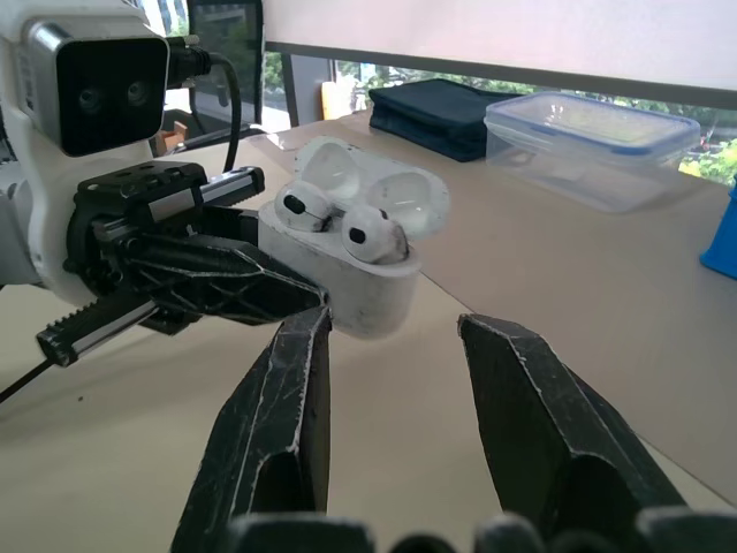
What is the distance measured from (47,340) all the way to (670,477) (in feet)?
0.932

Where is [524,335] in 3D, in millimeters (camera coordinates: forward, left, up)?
(78, -27, -10)

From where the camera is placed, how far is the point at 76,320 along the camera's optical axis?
143 mm

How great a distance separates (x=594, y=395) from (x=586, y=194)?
47.2 cm

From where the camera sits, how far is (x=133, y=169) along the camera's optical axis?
168 mm

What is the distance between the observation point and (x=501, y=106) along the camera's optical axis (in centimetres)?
55.9

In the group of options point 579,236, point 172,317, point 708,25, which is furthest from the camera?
point 708,25

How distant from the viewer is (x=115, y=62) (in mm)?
139

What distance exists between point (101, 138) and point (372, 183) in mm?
93

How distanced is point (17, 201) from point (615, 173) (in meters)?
0.476

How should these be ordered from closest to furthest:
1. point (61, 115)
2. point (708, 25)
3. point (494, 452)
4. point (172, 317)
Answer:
1. point (494, 452)
2. point (61, 115)
3. point (172, 317)
4. point (708, 25)

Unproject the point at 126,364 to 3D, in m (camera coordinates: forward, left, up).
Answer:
(0.309, 0.169, -0.059)

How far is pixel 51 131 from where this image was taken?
0.460 feet

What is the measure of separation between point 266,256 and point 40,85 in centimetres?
8.4

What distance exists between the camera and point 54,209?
0.159 meters

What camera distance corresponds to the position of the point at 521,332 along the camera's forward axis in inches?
3.15

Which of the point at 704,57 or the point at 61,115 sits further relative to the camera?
the point at 704,57

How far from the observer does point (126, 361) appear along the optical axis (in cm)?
31.1

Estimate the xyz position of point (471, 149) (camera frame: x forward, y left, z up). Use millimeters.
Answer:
(590, -133, 169)

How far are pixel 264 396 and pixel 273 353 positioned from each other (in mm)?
11

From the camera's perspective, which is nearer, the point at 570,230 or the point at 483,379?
the point at 483,379

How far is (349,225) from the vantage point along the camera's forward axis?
0.396ft

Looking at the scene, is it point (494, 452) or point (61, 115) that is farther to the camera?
point (61, 115)
